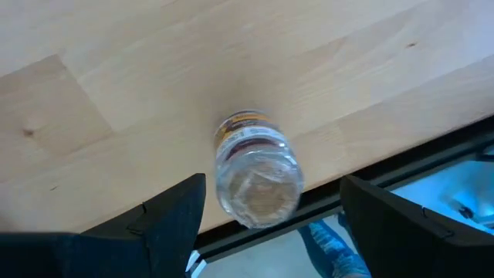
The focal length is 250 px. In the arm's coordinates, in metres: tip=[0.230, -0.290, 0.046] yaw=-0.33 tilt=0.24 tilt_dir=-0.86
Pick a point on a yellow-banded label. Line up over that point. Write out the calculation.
Yellow-banded label: pixel (245, 118)
Where the gripper would land: (272, 185)
Offset right in the picture ≈ -0.004 m
Offset up in the picture ≈ 0.018 m
Picture right, in the arm's axes = (cos(yaw), sin(yaw)) = (cos(-0.33), sin(-0.33)) = (0.946, -0.324)
Picture up, in the arm's axes = (-sin(yaw), cos(yaw)) = (0.324, 0.946)
Move = offset right × picture right + offset up × picture up = -0.004 × (0.946, -0.324) + 0.018 × (0.324, 0.946) = (0.002, 0.018) m
Target = tip + move = (0.230, -0.290) + (0.002, 0.018) = (0.232, -0.272) m
Distance to move = √(0.002² + 0.018²) = 0.018 m
Lined up before moving (within 0.02 m)? 0.018 < 0.02, so yes
